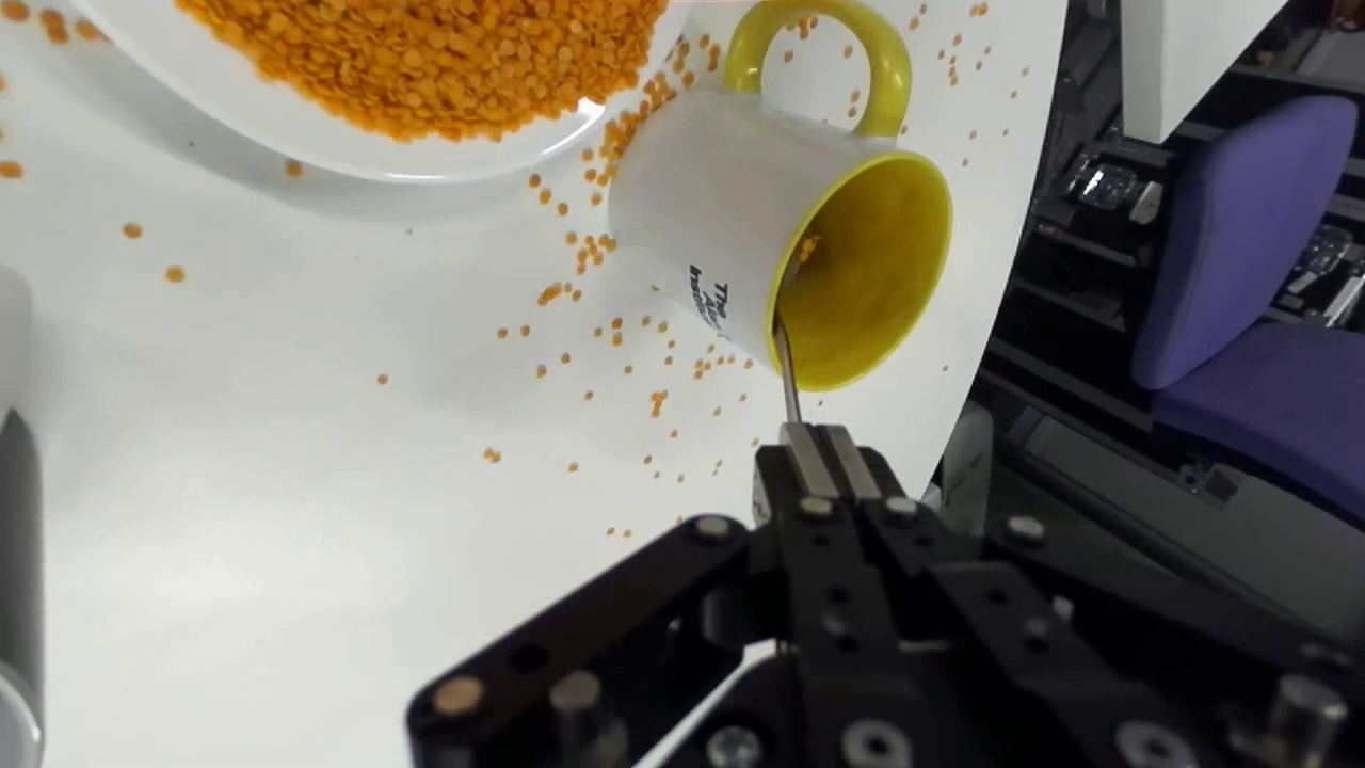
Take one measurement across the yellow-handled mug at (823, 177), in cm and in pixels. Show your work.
Actual size ≈ 9.6 cm
Endpoints: (697, 313), (909, 87)
Apparent size = √((909 - 697)² + (313 - 87)²) = 310 px
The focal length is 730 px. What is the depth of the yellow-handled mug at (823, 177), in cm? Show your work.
Distance = focal length · actual size / apparent size = 730 · 9.6 / 310 = 22.6 cm
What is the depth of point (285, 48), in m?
0.184
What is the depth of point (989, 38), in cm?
35.9
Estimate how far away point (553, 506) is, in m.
0.336
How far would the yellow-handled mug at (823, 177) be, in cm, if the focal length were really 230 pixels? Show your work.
Distance = focal length · actual size / apparent size = 230 · 9.6 / 310 = 7.1 cm
